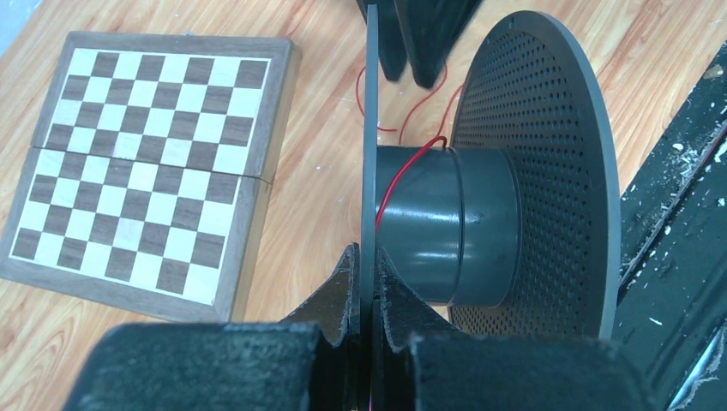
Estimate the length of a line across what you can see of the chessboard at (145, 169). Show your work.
True span ≈ 28.4 cm
Edges: (115, 305), (175, 36)
Span in pixels = √((175 - 115)² + (305 - 36)²) = 276 px
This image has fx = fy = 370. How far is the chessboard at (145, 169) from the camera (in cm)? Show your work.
Distance from the camera = focal length · true span / span in pixels = 370 · 28.4 / 276 = 38.1 cm
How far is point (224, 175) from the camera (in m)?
0.35
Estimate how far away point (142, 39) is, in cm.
40.3
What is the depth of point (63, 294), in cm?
39.4
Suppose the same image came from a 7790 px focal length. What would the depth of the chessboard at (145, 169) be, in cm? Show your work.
Distance from the camera = focal length · true span / span in pixels = 7790 · 28.4 / 276 = 801.6 cm
